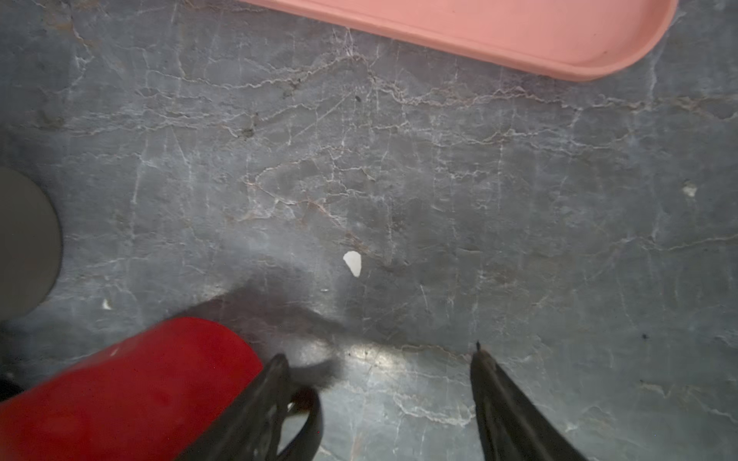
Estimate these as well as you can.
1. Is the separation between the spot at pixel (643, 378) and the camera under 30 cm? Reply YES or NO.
YES
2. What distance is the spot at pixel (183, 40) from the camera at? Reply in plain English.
13.4 cm, roughly.
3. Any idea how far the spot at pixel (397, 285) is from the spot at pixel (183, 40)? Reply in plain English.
roughly 16.2 cm
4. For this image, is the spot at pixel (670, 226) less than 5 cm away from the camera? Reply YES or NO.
NO
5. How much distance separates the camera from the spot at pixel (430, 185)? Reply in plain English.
It's roughly 13.0 cm from the lens.
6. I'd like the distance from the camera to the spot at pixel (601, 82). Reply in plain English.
Its depth is about 12.4 cm.
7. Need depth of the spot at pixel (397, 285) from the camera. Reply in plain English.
The spot at pixel (397, 285) sits about 13.2 cm away.
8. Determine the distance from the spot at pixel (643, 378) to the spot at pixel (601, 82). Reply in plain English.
Close to 13.6 cm.
